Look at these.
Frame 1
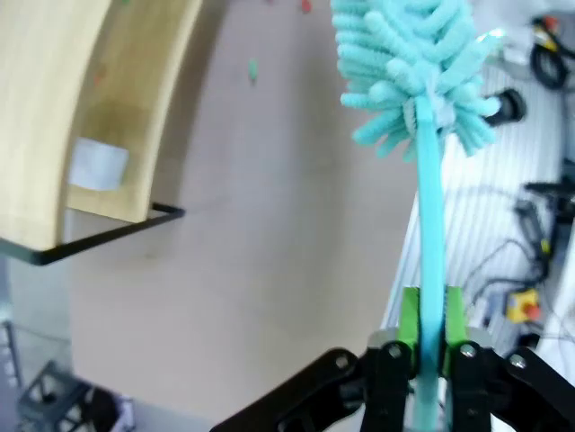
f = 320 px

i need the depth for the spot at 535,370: 79 millimetres
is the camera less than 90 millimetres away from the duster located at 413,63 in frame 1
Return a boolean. false
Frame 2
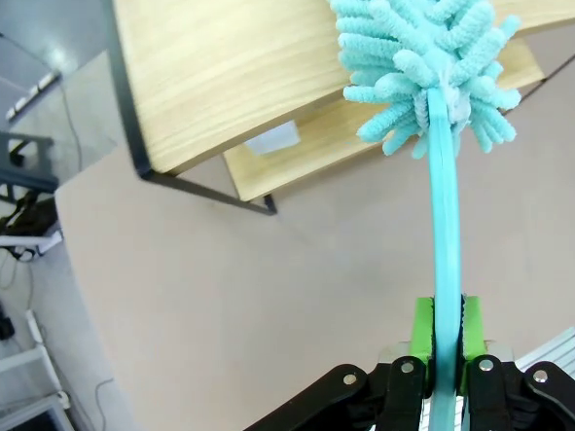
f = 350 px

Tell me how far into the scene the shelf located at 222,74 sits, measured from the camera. 184 millimetres
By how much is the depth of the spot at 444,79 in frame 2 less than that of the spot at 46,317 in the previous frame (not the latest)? 1270 millimetres
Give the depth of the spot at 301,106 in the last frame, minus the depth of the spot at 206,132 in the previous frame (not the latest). -322 millimetres
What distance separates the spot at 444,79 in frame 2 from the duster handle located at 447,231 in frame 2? 64 millimetres
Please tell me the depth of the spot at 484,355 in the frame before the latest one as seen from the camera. 90 millimetres
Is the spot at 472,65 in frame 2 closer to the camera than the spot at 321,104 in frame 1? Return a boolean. true
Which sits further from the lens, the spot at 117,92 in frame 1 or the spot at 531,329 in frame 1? the spot at 531,329 in frame 1
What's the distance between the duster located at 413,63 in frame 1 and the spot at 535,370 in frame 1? 143 millimetres
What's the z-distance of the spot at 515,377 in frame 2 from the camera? 85 millimetres
